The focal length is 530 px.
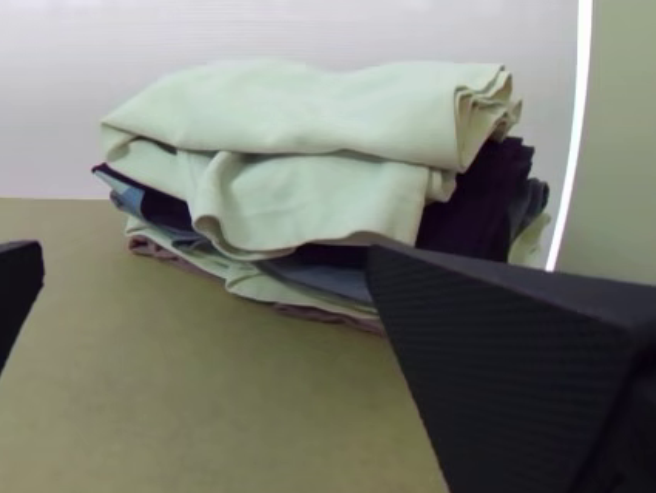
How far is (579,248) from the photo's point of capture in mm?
723

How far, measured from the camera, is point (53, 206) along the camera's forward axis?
500 mm

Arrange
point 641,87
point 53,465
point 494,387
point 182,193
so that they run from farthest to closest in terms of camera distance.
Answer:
point 641,87, point 182,193, point 53,465, point 494,387

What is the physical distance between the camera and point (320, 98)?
0.347 m

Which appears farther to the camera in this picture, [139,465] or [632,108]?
[632,108]

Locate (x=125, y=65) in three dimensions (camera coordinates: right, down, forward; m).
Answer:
(-0.226, -0.201, 0.541)

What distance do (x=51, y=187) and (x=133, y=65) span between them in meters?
0.185

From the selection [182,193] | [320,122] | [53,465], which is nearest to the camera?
[53,465]

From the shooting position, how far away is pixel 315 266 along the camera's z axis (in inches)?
13.05

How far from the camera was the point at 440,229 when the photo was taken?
0.286m

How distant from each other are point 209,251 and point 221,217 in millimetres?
83

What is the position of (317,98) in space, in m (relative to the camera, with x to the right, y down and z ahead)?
(-0.006, -0.099, 0.348)

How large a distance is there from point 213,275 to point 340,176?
16.5cm

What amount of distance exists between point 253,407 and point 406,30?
487 mm

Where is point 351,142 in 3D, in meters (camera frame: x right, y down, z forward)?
(0.013, -0.056, 0.287)

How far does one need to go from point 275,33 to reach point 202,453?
469 mm

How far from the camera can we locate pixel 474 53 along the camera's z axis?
0.635 m

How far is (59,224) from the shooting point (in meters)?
0.461

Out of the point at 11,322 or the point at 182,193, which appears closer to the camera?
the point at 11,322

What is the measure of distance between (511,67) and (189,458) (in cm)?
61.7

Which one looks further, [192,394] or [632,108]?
[632,108]

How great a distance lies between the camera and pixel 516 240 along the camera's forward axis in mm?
330

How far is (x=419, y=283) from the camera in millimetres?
96
